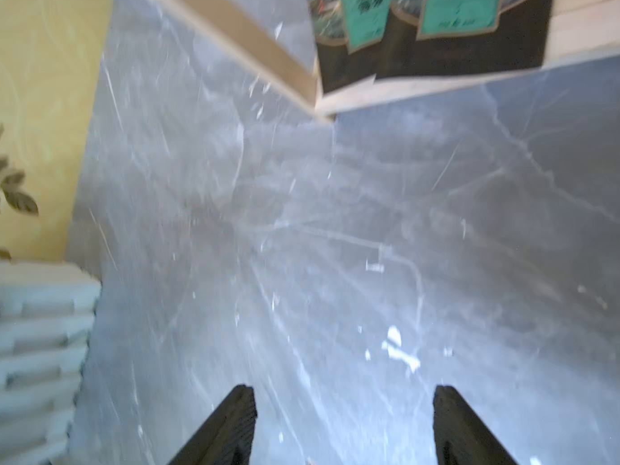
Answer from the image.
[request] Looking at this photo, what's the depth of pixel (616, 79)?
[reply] 12.5 cm.
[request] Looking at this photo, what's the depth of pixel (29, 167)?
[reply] 49.1 cm.
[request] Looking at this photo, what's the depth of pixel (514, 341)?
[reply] 14.0 cm.
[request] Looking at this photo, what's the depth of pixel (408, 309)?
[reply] 17.3 cm.
